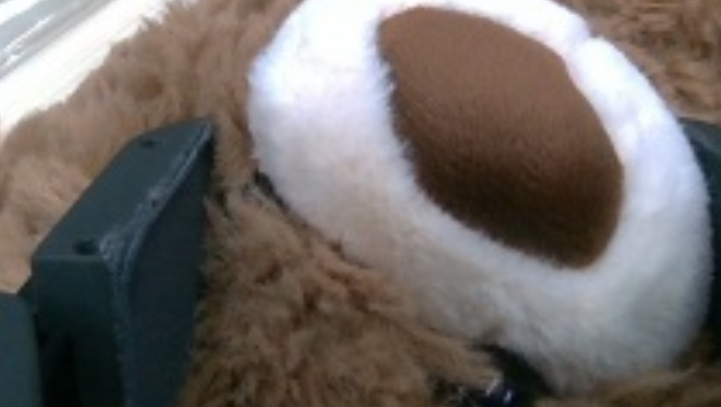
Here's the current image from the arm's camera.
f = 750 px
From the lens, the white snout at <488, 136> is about 0.084m away.
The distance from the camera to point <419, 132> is 0.086m.
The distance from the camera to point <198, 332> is 0.088m.
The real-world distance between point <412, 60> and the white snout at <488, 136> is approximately 0.013m.
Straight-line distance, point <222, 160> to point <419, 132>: 0.027m.
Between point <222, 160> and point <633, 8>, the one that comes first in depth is point <222, 160>.
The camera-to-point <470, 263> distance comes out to 0.085m.
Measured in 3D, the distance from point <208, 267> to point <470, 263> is 0.031m.
